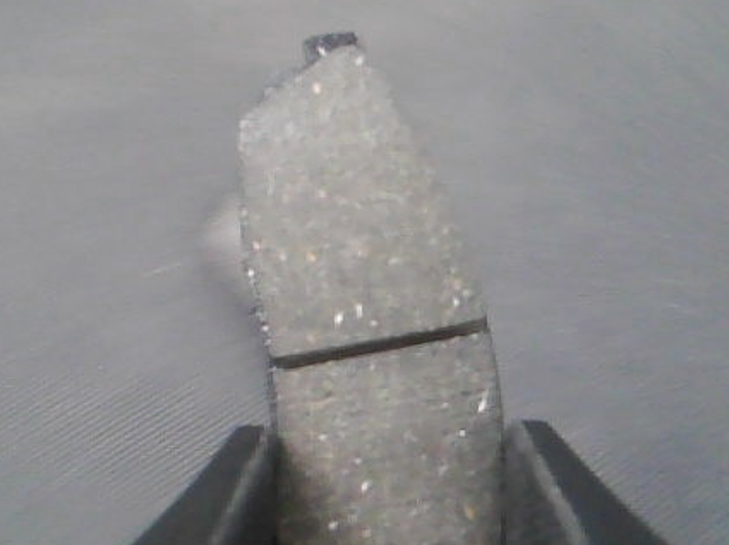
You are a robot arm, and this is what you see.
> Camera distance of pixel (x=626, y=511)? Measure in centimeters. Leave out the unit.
10.0
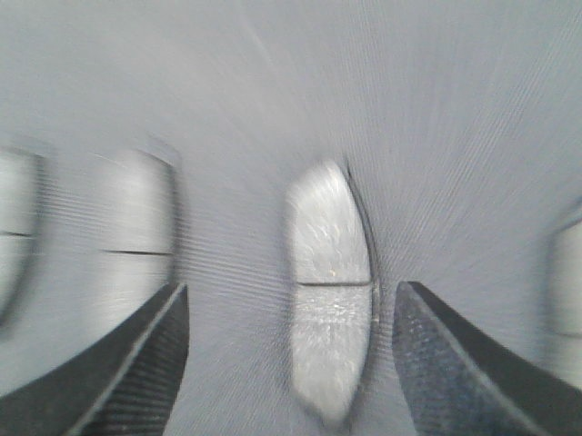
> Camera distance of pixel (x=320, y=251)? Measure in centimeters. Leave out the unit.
23.2
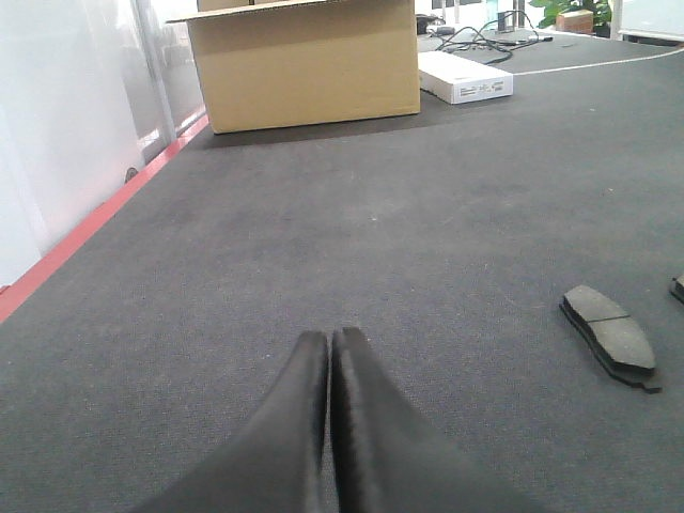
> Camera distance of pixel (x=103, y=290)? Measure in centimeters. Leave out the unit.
55.5
